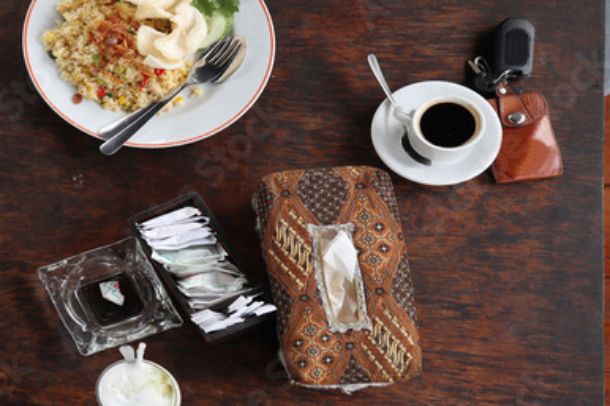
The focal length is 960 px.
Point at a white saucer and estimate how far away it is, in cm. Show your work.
Position in the image: (435, 171)
Edge pixels: (372, 127), (500, 147)
Size in pixels = sqrt((500 - 372)^2 + (147 - 127)^2) = 130 px
True size: about 13.9 cm
Distance = focal length * true size / size in pixels = 960 * 13.9 / 130 = 102.6 cm
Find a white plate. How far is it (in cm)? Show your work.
Position in the image: (193, 106)
Edge pixels: (26, 18), (269, 71)
Size in pixels = sqrt((269 - 26)^2 + (71 - 18)^2) = 249 px
True size: about 27.0 cm
Distance = focal length * true size / size in pixels = 960 * 27.0 / 249 = 104.1 cm
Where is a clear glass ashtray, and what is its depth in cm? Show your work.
Position in the image: (109, 296)
Edge pixels: (40, 278), (180, 318)
Size in pixels = sqrt((180 - 40)^2 + (318 - 278)^2) = 146 px
True size: about 15.8 cm
Distance = focal length * true size / size in pixels = 960 * 15.8 / 146 = 103.9 cm
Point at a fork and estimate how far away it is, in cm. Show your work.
Position in the image: (195, 76)
Edge pixels: (100, 150), (240, 40)
Size in pixels = sqrt((240 - 100)^2 + (150 - 40)^2) = 178 px
True size: about 19.3 cm
Distance = focal length * true size / size in pixels = 960 * 19.3 / 178 = 104.1 cm
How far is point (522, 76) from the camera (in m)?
1.048
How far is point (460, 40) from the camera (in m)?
1.061
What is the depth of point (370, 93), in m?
1.060
